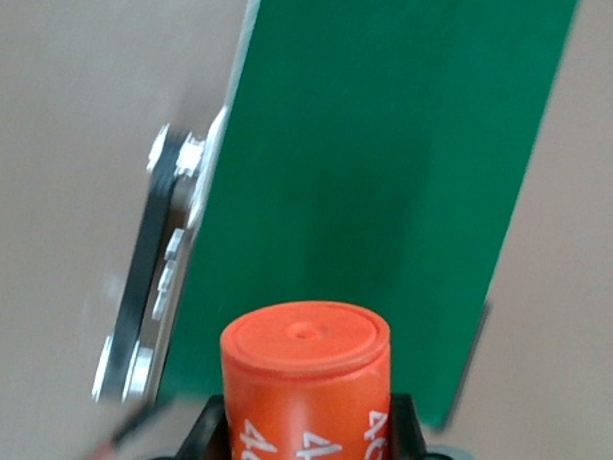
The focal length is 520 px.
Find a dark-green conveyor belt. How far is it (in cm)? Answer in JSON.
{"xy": [407, 102], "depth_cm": 23.6}
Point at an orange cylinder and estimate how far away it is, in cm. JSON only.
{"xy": [307, 422], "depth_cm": 12.6}
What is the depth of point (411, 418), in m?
0.14
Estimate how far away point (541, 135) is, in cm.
33.9
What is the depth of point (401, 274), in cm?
25.3
